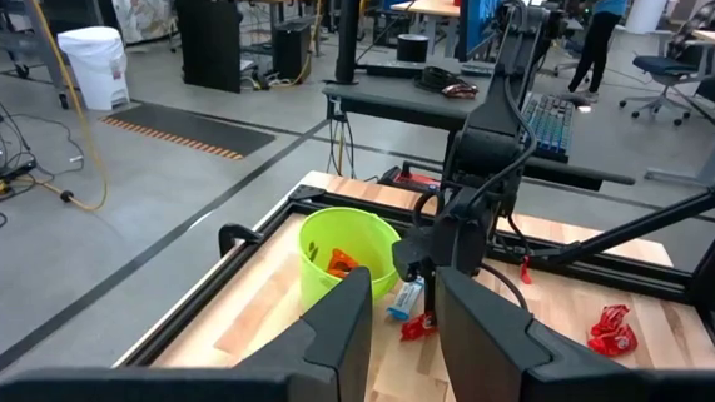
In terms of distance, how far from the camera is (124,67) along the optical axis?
3.704m

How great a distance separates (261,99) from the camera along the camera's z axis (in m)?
4.148

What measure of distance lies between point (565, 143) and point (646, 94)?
4.761 meters

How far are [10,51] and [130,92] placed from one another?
141.8 centimetres

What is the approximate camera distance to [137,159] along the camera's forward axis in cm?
288.9

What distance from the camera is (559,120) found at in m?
1.111

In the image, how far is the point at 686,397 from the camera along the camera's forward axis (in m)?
0.034

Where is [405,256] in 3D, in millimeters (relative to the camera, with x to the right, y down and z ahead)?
(58, 67, 491)

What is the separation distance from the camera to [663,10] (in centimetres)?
501.4

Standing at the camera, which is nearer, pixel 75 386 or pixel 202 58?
pixel 75 386

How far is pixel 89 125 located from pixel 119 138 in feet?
1.340

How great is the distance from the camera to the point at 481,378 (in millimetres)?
73

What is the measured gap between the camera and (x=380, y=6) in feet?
16.993

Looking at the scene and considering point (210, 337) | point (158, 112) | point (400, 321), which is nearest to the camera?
point (210, 337)

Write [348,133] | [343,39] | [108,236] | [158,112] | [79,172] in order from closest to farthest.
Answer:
1. [343,39]
2. [348,133]
3. [108,236]
4. [79,172]
5. [158,112]

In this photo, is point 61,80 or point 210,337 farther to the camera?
point 61,80

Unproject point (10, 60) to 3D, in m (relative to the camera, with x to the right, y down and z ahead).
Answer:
(-3.903, -1.577, 4.676)

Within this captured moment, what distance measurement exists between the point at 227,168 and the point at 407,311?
248.4cm

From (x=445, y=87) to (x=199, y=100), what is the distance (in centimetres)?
348.0

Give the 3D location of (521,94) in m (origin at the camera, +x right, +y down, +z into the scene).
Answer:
(0.192, -0.125, 0.472)

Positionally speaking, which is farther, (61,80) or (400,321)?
(61,80)

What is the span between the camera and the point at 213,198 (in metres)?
2.486

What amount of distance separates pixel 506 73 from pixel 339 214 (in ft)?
0.962
